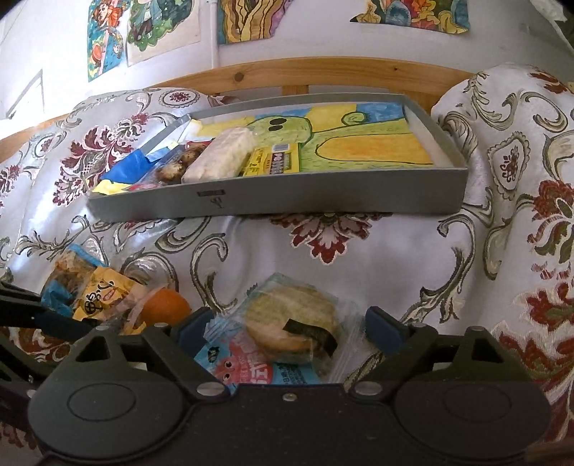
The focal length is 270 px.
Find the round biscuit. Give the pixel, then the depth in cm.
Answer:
(278, 312), 13.4 cm

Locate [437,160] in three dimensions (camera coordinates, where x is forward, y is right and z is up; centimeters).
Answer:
(20.1, 12.9, 7.6)

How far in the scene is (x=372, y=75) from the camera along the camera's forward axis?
0.361 metres

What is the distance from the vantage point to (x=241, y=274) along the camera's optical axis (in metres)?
0.185

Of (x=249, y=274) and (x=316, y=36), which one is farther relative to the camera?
(x=316, y=36)

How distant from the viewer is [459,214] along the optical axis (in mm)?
159

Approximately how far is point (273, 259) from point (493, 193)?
0.184 metres

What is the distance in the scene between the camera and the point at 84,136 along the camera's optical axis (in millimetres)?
313

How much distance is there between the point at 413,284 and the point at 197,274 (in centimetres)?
14.8

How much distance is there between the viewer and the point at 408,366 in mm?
63

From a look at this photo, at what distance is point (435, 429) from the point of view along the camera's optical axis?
0.038 meters

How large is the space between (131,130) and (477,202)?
43.5cm

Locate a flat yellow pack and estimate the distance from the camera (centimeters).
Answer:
[274,161], 23.1 centimeters

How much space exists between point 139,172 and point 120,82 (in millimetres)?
562

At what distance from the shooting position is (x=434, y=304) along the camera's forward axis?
0.141 m

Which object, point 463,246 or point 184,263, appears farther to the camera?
point 184,263

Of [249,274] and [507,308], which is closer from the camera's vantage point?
[507,308]

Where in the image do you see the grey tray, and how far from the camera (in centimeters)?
[323,200], 17.8 centimeters

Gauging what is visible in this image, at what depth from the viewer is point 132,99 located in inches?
14.08

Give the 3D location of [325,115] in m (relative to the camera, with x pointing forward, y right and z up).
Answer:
(0.336, 0.049, 0.181)
